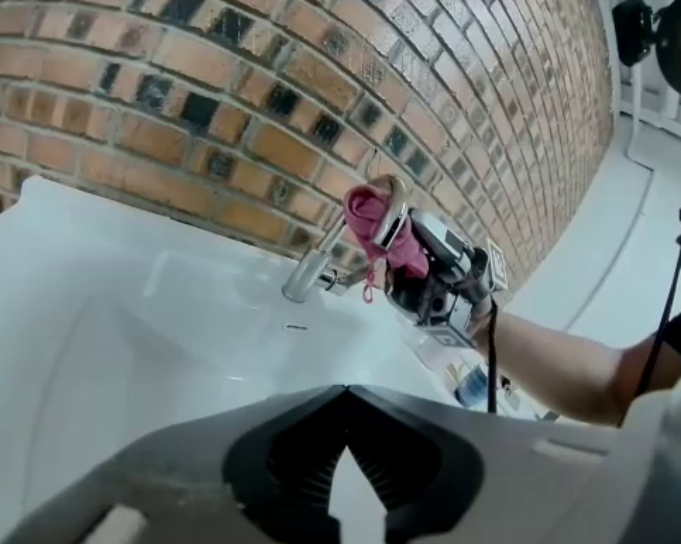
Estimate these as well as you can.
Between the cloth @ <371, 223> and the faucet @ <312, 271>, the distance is sixteen centimetres.
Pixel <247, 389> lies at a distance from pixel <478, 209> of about sixty-nine centimetres.
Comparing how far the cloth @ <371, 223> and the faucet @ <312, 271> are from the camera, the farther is the faucet.
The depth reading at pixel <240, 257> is thirty-five centimetres.
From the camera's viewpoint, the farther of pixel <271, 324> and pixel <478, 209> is pixel <478, 209>.
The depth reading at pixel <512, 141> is forty-three centimetres.
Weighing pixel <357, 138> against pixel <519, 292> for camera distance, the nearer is pixel <357, 138>.
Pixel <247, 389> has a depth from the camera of twenty-nine centimetres.
